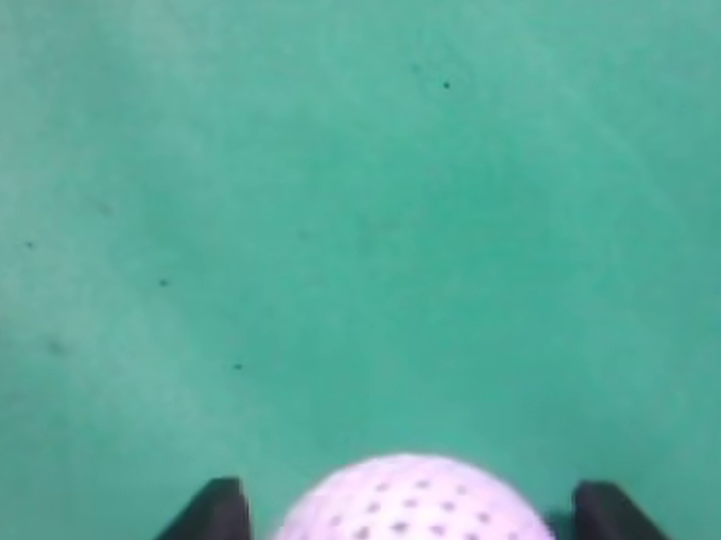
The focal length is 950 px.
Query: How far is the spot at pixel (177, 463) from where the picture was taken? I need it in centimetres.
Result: It's 14.5 centimetres away.
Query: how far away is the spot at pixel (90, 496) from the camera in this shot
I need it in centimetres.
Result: Its depth is about 14.7 centimetres.
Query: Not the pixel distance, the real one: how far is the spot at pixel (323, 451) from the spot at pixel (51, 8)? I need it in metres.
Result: I get 0.075 metres.
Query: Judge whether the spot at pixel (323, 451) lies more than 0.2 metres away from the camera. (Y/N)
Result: N.
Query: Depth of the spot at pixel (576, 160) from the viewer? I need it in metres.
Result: About 0.136 metres.
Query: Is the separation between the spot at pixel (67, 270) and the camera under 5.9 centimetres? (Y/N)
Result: N.
